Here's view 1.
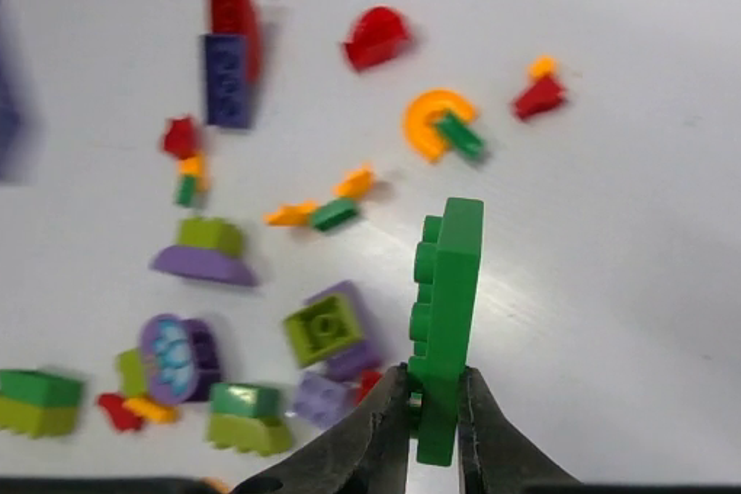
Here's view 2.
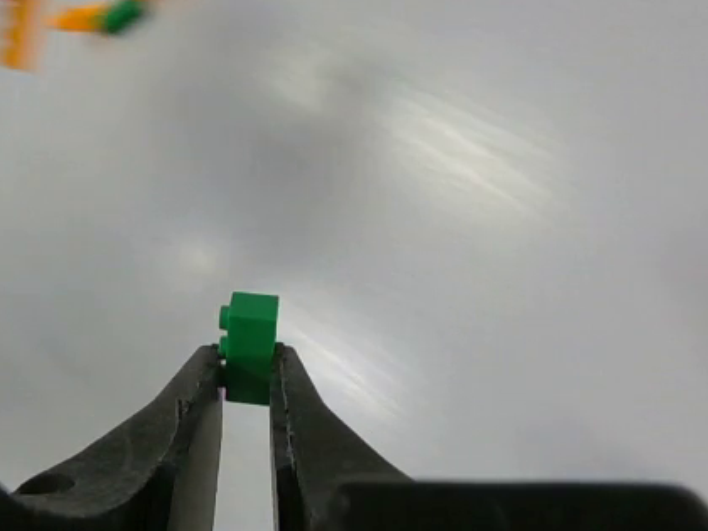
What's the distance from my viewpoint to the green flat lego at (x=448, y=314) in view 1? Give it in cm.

Approx. 12.8 centimeters.

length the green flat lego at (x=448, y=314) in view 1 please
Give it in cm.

Approx. 6.8 centimeters.

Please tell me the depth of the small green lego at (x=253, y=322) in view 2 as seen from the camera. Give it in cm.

Approx. 13.7 centimeters.

